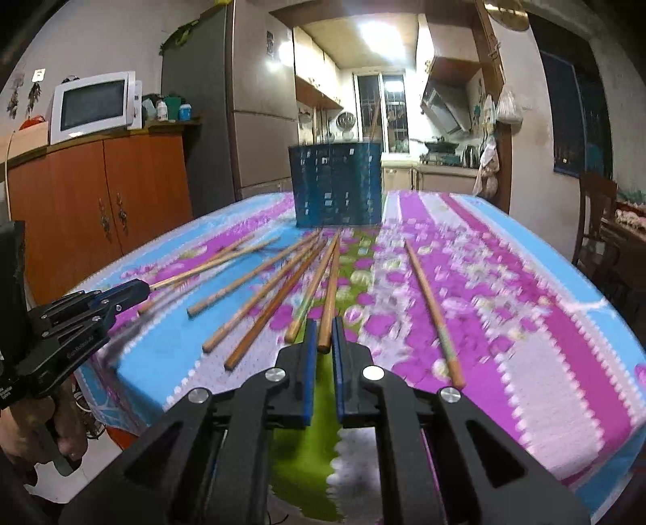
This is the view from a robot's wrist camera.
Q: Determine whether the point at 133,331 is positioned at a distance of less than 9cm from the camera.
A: no
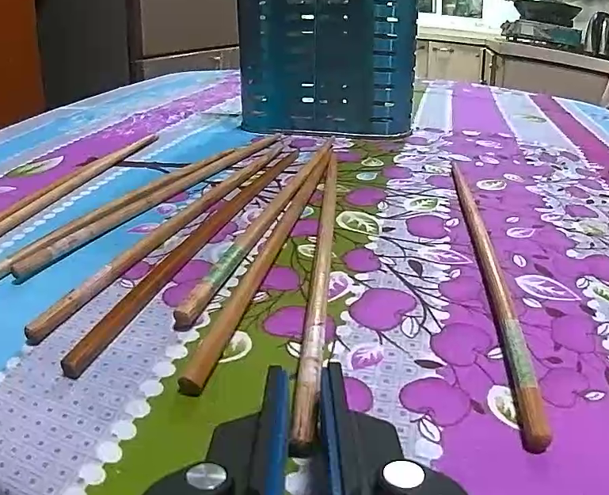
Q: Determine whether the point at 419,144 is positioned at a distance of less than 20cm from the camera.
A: no
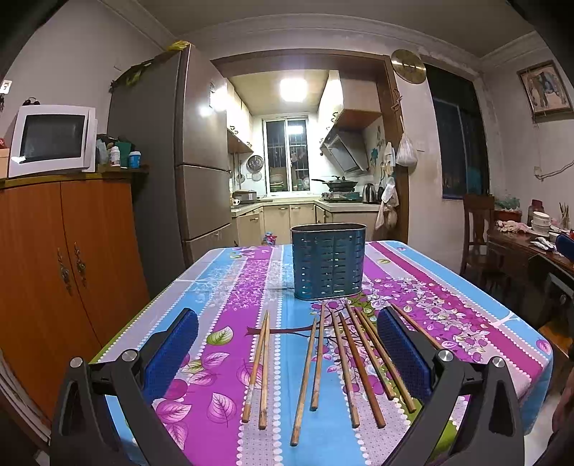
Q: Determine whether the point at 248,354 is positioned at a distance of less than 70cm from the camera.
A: yes
